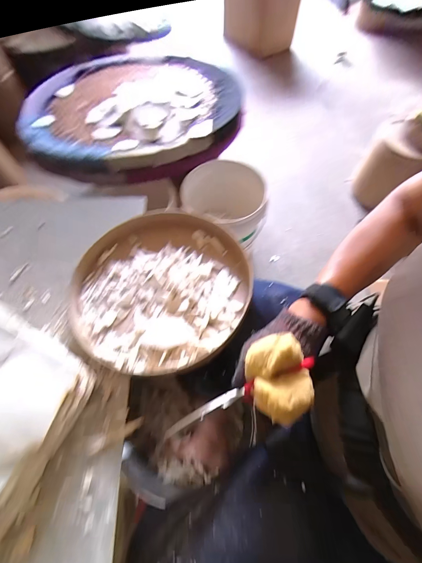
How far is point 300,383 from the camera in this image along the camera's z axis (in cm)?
25.5

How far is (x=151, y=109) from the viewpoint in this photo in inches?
32.62

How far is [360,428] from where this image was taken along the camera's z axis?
0.266 metres

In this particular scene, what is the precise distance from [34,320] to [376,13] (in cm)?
193.5

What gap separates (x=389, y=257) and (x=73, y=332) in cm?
47.6

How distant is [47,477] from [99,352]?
16.4 cm

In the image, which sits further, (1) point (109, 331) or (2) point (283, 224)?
(2) point (283, 224)

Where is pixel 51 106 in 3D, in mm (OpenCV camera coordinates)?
(-686, -752, 1068)

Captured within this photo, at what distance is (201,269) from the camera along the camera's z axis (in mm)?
454

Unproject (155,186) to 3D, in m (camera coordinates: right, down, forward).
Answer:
(-0.195, -0.331, 0.869)

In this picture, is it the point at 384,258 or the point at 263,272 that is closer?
the point at 384,258

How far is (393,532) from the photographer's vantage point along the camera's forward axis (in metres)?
0.256

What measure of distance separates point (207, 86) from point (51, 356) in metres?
1.056

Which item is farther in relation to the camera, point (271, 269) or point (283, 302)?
point (271, 269)

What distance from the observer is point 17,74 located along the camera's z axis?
1197mm

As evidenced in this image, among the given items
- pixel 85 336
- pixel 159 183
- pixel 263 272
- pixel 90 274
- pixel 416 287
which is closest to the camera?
pixel 416 287

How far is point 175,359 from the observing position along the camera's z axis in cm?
37.4

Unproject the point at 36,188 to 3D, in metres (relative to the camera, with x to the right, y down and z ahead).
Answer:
(-0.394, -0.209, 0.560)

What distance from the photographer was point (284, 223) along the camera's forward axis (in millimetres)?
1132

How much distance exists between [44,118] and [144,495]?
1218 millimetres

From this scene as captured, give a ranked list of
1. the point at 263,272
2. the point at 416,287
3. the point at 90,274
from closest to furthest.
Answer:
the point at 416,287 → the point at 90,274 → the point at 263,272

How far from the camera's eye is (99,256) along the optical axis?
481 millimetres

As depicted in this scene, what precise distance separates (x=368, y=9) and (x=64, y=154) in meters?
1.611
